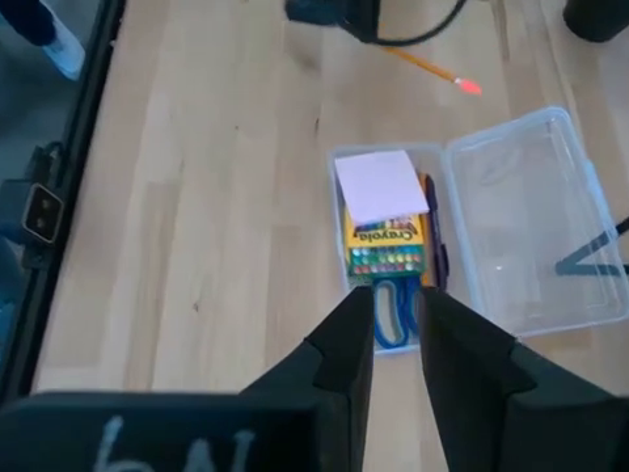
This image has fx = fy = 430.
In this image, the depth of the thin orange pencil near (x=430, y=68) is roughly 52.4 cm.
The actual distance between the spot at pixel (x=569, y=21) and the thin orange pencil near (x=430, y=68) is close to 24.0 cm.
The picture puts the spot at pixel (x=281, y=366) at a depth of 6.6 cm.
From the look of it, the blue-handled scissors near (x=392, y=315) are 41.6 cm from the camera.
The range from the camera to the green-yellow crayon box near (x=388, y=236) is 40.0 cm.
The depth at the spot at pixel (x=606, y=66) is 55.1 cm.
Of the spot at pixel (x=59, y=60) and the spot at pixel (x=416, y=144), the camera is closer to the spot at pixel (x=416, y=144).
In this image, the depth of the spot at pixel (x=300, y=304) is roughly 41.6 cm.
